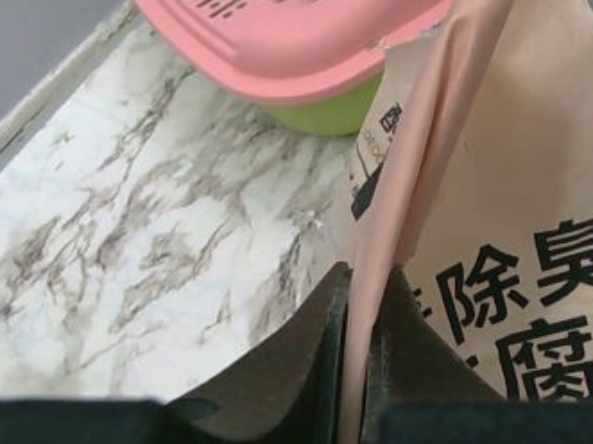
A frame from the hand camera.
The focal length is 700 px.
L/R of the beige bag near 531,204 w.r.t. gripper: Right
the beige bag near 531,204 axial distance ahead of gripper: 30 mm
